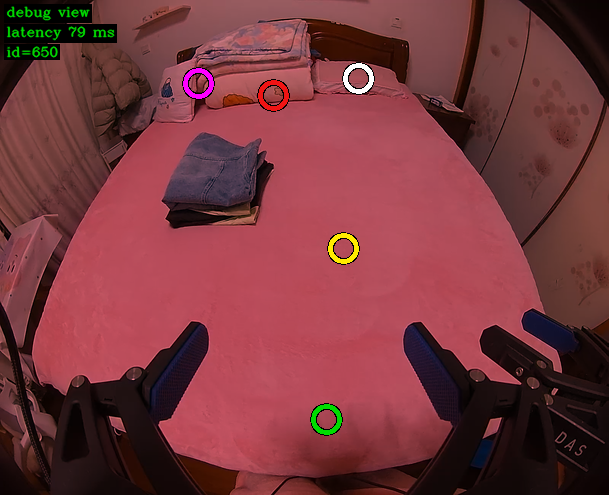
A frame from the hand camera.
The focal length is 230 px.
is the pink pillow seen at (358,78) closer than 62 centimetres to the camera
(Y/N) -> N.
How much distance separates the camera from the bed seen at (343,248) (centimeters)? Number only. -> 53.0
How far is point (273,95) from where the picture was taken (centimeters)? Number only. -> 101.4
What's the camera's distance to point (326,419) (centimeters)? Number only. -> 32.3
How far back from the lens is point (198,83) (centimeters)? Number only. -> 92.7
